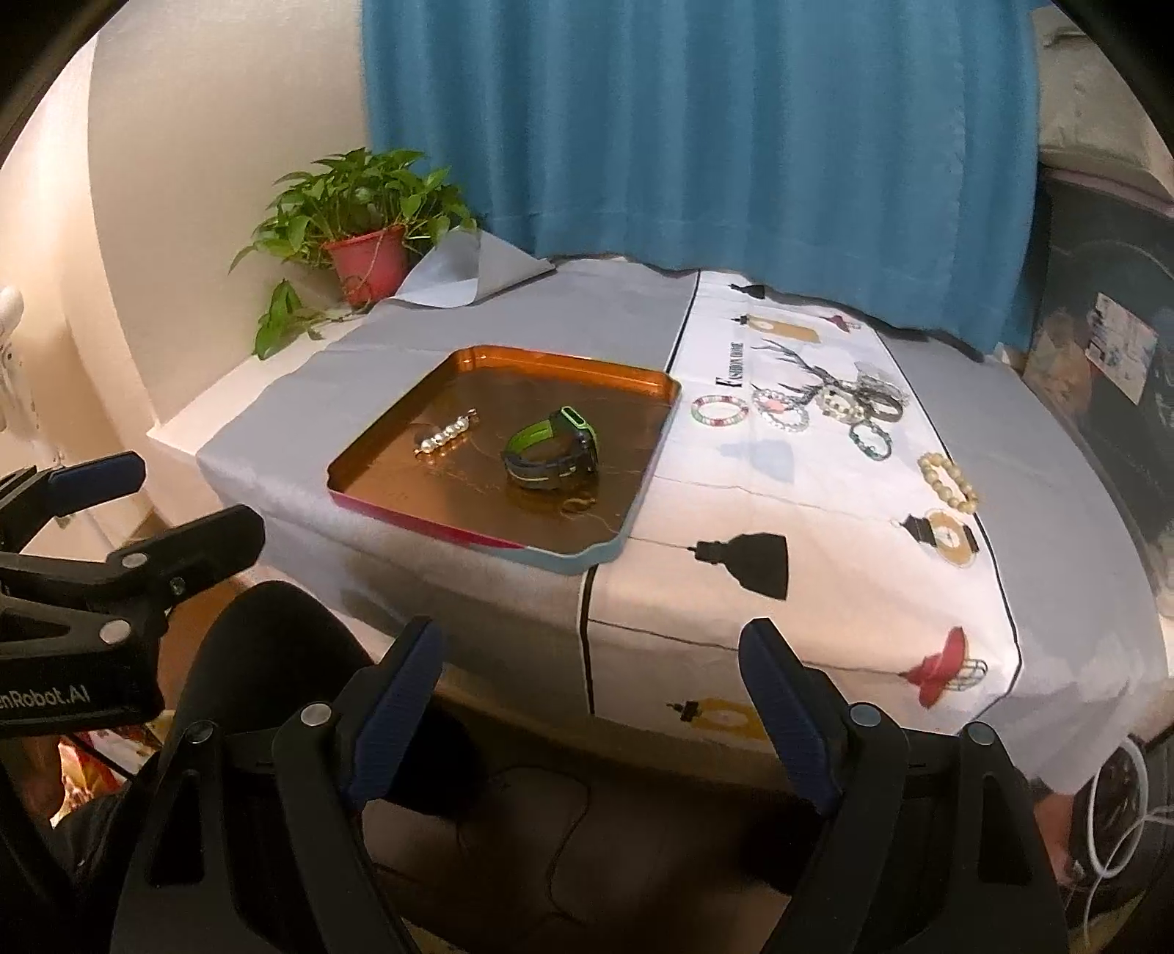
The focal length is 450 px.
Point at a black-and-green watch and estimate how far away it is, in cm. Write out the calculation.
Pixel: (572, 465)
Edge pixels: (510, 477), (594, 431)
Apparent size = √((594 − 510)² + (477 − 431)²) = 96 px
Real size ≈ 7.0 cm
Distance from the camera = focal length × real size / apparent size = 450 × 7.0 / 96 = 32.8 cm
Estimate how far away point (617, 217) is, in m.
0.726
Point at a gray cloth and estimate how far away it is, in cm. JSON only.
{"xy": [499, 610], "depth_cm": 30.1}
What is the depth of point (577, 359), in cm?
45.8
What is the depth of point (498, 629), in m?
0.318
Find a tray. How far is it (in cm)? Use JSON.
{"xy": [458, 494], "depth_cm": 33.4}
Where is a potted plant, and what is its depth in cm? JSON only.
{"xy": [365, 216], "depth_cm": 58.9}
